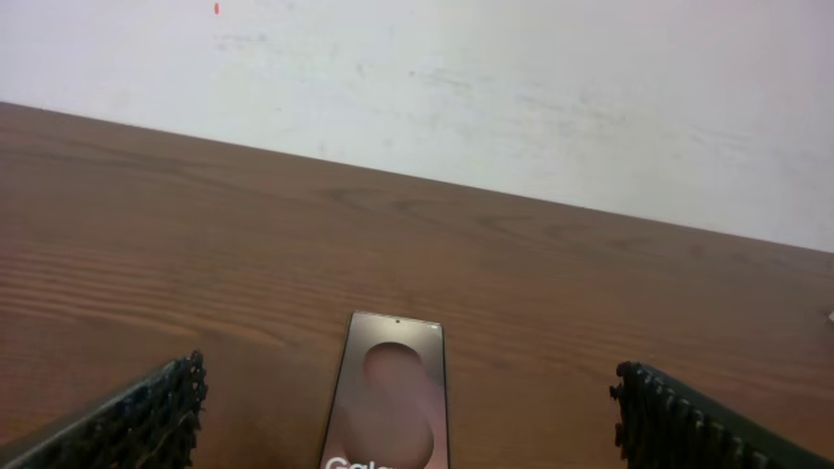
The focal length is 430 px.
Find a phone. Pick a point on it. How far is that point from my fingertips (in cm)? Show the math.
Where the fingertips would meet: pixel (415, 385), depth ≈ 9.5 cm
Phone: pixel (386, 434), depth ≈ 26.9 cm
Ahead = object depth - fingertip depth = 26.9 - 9.5 = 17.4 cm
Right of the fingertips ≈ -2.1 cm
Down from the fingertips ≈ 9.3 cm
Total distance = sqrt(ahead^2 + right^2 + down^2) = sqrt(17.4^2 + (-2.1)^2 + 9.3^2) = 19.8 cm
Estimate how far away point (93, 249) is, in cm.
34.9
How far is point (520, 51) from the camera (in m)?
0.545
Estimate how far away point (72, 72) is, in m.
0.519
